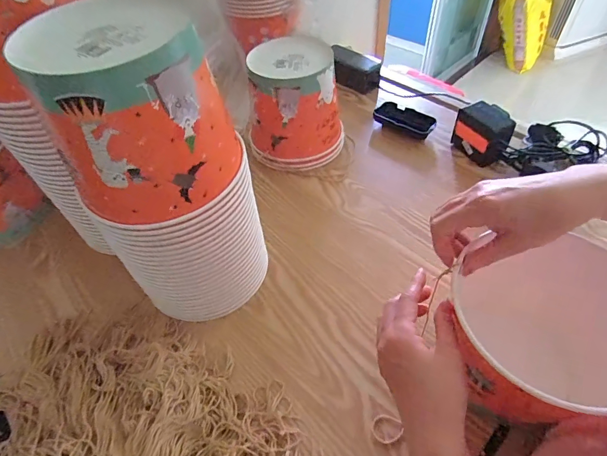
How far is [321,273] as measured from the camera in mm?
501

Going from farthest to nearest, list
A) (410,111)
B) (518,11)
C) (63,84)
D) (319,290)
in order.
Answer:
(518,11) → (410,111) → (319,290) → (63,84)

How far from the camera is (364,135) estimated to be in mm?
689

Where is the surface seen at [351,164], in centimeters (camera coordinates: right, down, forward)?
(7.8, -10.4, 61.1)

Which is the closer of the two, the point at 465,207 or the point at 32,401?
the point at 465,207

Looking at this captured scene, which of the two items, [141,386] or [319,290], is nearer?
[141,386]

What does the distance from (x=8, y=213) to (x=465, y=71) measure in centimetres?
245.6

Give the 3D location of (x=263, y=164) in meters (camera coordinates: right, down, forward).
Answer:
(-0.067, -0.108, 0.635)

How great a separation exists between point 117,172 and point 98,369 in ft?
0.77

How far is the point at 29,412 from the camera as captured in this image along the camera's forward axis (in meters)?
0.37

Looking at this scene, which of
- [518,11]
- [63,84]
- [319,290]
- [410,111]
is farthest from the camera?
[518,11]

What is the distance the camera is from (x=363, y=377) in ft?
1.34

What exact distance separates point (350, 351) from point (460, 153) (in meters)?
0.39

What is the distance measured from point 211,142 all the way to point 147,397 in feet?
0.83

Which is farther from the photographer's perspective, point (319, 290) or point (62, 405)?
point (319, 290)

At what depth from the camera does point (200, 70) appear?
288mm

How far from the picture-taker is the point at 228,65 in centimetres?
78.9

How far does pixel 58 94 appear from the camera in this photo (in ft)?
0.80

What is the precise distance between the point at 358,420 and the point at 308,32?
69.6 cm

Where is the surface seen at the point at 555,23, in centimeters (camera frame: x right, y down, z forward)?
(142.3, -115.5, 211.5)

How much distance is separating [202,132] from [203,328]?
0.822 feet

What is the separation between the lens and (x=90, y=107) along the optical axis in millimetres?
249

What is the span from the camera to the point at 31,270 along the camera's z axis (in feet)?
1.74
